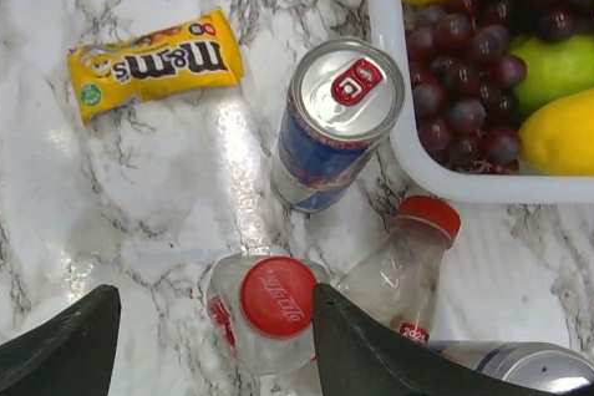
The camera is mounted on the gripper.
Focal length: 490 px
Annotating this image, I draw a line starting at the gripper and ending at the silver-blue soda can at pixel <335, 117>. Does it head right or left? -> right
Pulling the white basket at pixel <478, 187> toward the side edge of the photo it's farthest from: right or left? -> left
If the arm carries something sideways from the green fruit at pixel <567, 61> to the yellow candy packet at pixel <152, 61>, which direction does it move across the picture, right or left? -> left
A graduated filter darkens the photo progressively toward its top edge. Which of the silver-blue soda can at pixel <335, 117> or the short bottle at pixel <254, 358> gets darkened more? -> the silver-blue soda can
